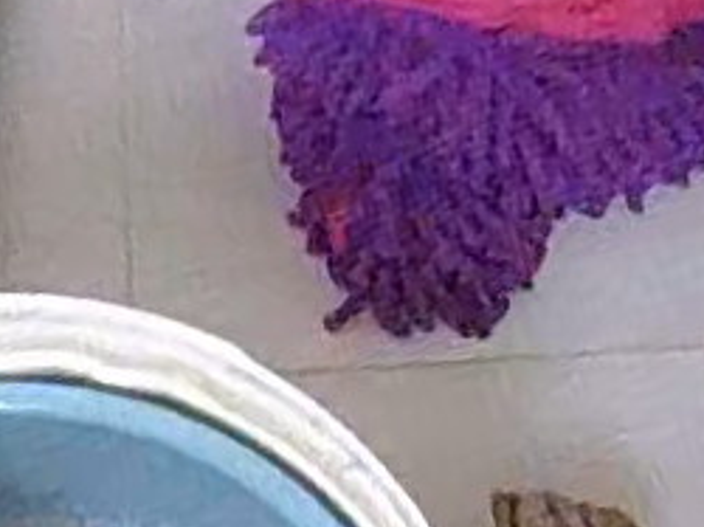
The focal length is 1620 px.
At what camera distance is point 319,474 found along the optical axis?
401 mm

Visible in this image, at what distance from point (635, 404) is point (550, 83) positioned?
0.413ft

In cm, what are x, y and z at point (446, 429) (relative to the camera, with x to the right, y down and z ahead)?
(3.4, 6.0, 58.4)

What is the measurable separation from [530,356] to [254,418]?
207mm

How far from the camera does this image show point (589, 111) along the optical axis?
548 mm

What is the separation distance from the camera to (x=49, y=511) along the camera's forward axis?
483 mm

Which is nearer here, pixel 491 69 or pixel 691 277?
pixel 491 69

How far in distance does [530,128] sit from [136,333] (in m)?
0.190

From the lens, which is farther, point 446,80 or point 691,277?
point 691,277

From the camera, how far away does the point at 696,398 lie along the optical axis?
59.1cm

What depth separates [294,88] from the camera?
1.816 ft

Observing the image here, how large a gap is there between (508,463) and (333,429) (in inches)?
7.55

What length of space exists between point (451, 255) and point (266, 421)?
0.556 ft

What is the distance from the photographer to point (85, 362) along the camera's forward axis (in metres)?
0.405

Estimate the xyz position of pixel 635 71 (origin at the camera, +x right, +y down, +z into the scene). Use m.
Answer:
(0.094, -0.064, 0.550)

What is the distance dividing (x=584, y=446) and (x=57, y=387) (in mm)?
243

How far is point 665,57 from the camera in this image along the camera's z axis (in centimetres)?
55.3

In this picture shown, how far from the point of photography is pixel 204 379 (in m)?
0.404

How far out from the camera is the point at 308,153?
1.831 feet

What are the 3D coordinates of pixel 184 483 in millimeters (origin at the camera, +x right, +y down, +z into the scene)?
(-50, 66, 481)
